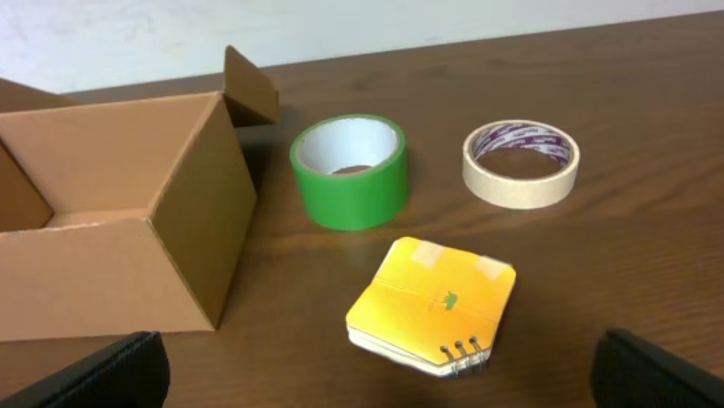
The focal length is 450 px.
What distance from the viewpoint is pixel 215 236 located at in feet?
0.98

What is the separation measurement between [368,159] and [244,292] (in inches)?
6.19

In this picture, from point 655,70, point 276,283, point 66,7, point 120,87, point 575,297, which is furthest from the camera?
point 120,87

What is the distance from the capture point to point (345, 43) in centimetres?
59.1

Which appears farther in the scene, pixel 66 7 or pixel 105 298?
pixel 66 7

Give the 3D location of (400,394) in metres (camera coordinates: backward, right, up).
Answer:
(-0.242, 0.021, -0.104)

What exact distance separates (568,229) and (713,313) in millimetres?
97

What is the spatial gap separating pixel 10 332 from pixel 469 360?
11.53 inches

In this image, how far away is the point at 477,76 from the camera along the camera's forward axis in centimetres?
51.0

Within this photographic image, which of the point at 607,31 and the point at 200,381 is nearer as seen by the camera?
the point at 200,381

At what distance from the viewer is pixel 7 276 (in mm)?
254

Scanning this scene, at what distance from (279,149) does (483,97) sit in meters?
0.22

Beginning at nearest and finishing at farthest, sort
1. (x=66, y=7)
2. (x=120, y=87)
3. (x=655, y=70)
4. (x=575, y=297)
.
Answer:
(x=575, y=297) < (x=655, y=70) < (x=66, y=7) < (x=120, y=87)

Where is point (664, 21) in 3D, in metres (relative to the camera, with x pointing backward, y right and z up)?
(-0.568, 0.397, 0.240)

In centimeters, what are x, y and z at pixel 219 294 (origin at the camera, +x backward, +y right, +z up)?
(-29.9, -9.4, -6.0)

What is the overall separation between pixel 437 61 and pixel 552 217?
0.30 m

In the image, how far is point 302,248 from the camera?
1.105 feet

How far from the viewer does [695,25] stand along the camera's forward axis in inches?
21.48

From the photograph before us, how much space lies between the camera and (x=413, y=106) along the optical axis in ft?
1.56

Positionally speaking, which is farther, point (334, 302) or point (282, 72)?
point (282, 72)

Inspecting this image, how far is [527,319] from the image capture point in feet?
0.87

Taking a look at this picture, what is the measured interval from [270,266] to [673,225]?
287 mm

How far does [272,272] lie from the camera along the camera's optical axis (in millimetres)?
322
